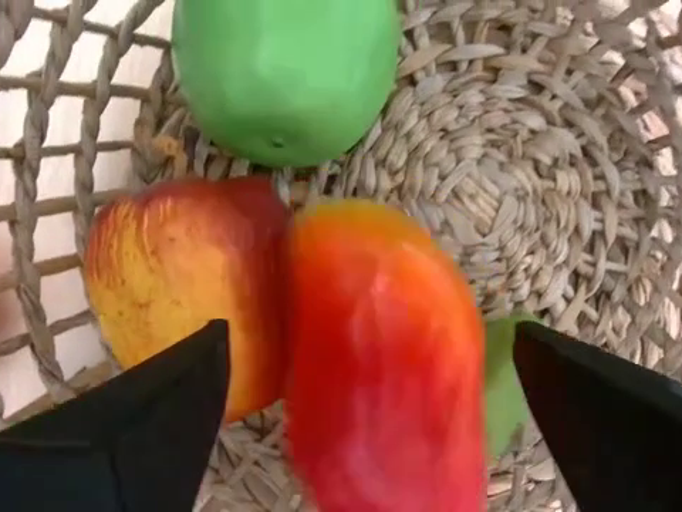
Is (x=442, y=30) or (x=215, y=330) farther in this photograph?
(x=442, y=30)

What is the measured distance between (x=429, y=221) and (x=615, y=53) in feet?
0.41

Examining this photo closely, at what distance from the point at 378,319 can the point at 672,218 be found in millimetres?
203

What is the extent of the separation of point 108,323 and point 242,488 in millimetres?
110

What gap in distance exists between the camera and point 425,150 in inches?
8.52

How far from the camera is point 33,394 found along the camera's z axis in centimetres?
20.6

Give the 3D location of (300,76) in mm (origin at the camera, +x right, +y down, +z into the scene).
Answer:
(-12, -55, 141)

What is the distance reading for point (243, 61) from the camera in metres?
0.14

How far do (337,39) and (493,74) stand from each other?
112 millimetres

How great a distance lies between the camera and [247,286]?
0.446 ft

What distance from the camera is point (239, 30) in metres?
0.14

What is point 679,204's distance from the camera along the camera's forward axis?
0.23 meters

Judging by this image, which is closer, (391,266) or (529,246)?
(391,266)

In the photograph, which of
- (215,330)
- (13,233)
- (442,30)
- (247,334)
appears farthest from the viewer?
(442,30)

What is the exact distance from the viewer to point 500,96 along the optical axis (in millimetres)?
223

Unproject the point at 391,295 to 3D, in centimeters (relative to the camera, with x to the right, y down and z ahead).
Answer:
(1.2, 0.9, 10.8)

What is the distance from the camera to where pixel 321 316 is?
4.59 inches

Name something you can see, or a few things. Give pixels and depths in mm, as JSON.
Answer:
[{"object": "red-orange fruit", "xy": [382, 357], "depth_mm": 108}, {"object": "yellow-red apple", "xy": [176, 270], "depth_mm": 129}, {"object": "green fruit", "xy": [284, 64], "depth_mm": 138}]
